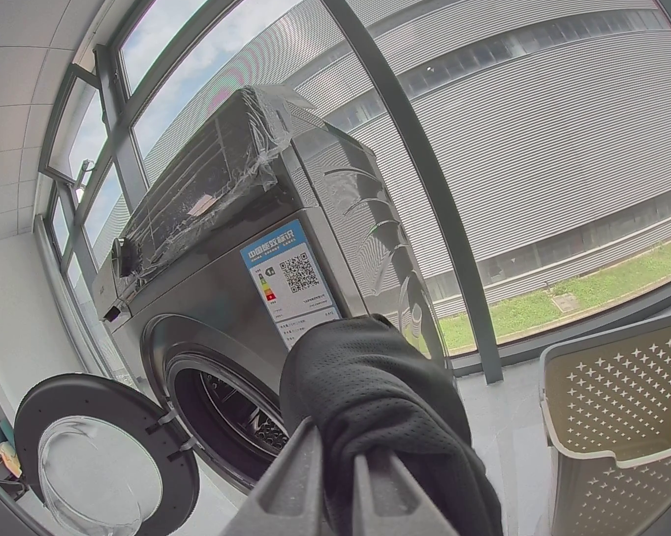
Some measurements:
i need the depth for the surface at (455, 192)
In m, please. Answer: The camera is 0.780 m from the surface at (455, 192).
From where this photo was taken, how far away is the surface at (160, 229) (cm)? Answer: 24.7 cm, roughly.
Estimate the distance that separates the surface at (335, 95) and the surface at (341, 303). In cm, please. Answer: Best guess: 91.8 cm.
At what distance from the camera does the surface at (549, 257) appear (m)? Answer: 0.725 m.
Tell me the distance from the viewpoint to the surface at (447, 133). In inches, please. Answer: The depth is 29.1 in.
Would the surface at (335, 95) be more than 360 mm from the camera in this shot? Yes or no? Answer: yes
